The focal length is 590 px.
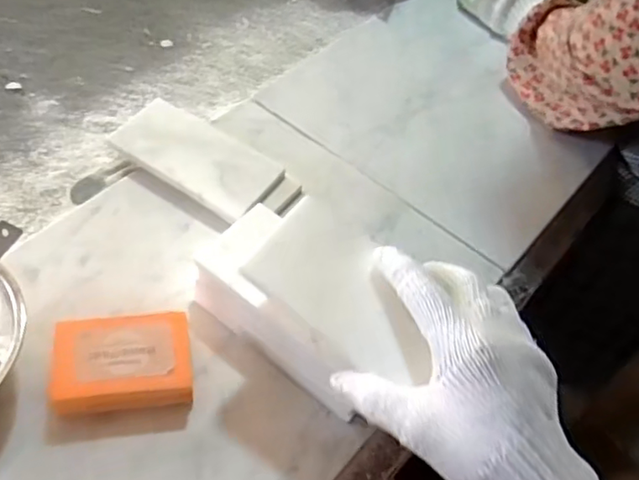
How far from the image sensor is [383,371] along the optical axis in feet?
1.157

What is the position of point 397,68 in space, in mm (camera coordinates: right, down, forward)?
(84, -193, 686)

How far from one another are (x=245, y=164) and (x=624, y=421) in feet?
3.644

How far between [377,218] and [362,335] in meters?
0.196

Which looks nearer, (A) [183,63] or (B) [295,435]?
(B) [295,435]

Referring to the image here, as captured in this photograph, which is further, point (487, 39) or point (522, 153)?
point (487, 39)

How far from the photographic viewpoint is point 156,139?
0.517 meters

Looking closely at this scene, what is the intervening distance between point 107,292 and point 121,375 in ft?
0.323

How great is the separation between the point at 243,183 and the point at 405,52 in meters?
0.301

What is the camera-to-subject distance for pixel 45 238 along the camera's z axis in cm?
45.6

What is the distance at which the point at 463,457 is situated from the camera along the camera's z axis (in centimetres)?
31.2

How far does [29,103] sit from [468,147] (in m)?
0.444

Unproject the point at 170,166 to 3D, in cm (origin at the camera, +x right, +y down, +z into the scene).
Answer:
(-13.2, -6.5, 50.6)

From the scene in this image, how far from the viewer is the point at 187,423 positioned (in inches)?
15.67

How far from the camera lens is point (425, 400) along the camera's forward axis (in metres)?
0.325

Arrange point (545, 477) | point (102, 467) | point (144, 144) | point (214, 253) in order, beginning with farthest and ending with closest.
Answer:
point (144, 144)
point (214, 253)
point (102, 467)
point (545, 477)

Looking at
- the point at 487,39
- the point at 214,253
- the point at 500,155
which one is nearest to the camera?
the point at 214,253

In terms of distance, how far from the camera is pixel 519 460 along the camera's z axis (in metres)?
0.307

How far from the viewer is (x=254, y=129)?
1.942ft

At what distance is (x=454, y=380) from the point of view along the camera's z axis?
32.4 cm

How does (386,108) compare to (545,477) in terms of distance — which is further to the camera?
(386,108)

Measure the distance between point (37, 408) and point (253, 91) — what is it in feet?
1.288

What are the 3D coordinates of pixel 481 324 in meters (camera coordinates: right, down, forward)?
(0.087, 0.047, 0.340)
